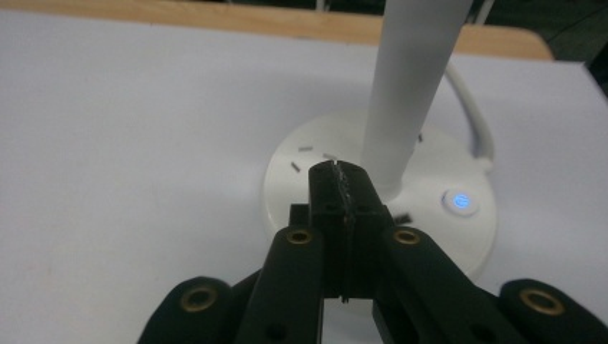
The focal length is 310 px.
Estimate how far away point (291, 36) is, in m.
0.335
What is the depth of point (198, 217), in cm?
18.1
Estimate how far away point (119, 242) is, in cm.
17.1
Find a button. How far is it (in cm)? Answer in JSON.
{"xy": [461, 204], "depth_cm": 14.9}
